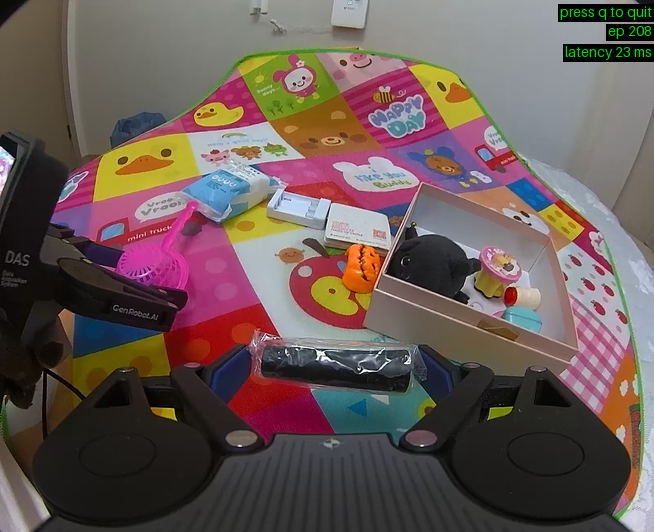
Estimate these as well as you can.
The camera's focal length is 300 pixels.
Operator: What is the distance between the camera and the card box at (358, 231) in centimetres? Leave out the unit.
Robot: 36
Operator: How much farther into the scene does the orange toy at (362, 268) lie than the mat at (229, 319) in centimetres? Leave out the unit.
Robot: 4
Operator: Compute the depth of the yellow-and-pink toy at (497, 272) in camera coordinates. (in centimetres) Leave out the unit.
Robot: 30
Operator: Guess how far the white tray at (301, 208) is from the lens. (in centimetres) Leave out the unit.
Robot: 40
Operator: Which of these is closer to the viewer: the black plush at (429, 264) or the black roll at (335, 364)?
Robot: black roll
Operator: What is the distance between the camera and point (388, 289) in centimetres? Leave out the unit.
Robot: 24
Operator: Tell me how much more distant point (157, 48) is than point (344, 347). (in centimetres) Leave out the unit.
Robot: 94
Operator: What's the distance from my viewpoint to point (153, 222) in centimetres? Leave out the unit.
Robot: 35
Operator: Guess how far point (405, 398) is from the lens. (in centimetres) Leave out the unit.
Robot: 23
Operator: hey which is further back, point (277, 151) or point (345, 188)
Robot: point (277, 151)
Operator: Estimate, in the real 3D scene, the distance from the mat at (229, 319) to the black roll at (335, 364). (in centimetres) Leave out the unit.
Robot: 17
